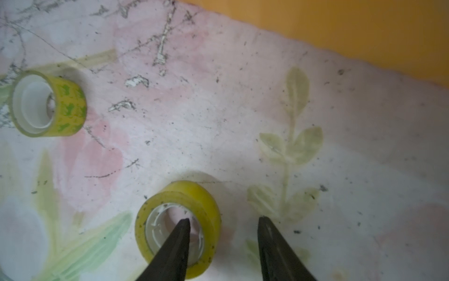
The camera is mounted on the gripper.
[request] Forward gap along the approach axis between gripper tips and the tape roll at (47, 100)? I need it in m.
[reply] Around 0.051 m to go.
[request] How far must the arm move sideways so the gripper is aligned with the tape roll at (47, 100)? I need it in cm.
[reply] For the tape roll at (47, 100): 12.9 cm to the left.
